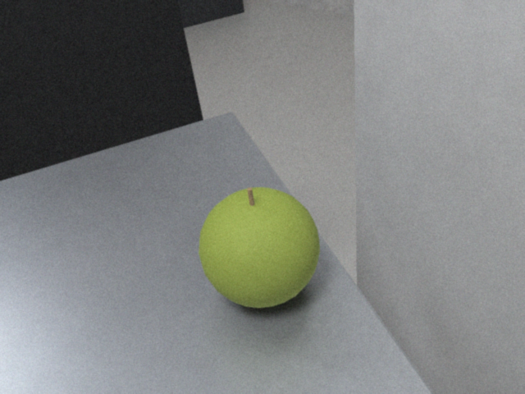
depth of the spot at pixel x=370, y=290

659 millimeters

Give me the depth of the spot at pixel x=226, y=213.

278 millimeters

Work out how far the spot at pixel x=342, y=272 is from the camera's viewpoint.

316 millimeters

